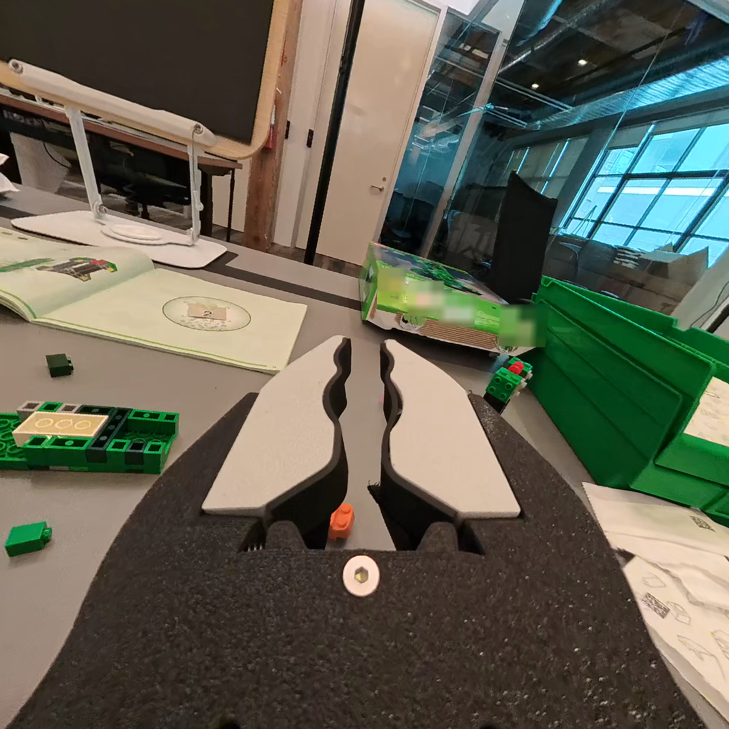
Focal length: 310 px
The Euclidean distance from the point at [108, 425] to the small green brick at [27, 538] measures 57 millimeters.
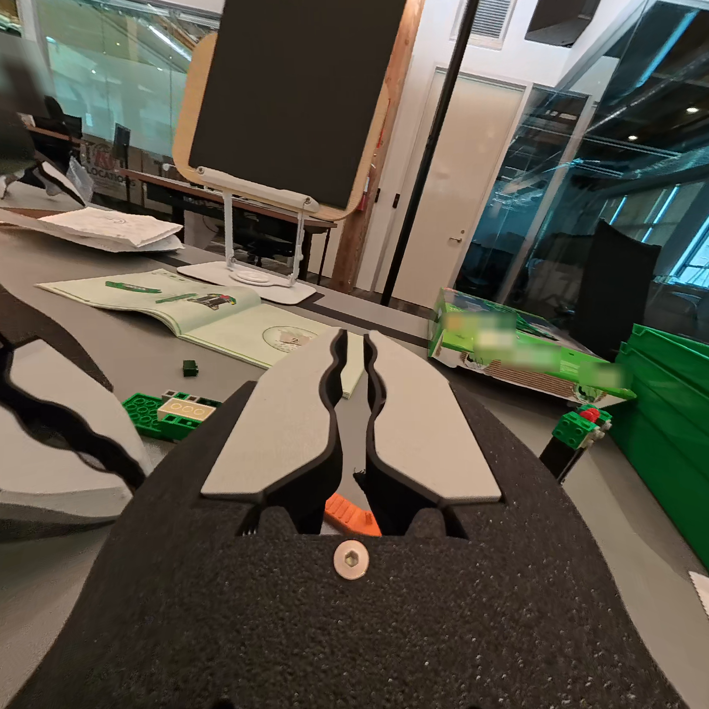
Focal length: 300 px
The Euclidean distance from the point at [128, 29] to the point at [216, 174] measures 5349 millimeters.
